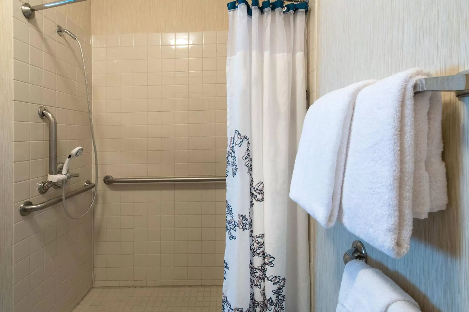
Looking at this picture, how long is the vertical grab bar at pixel x=51, y=147 in cm? Number only.
50
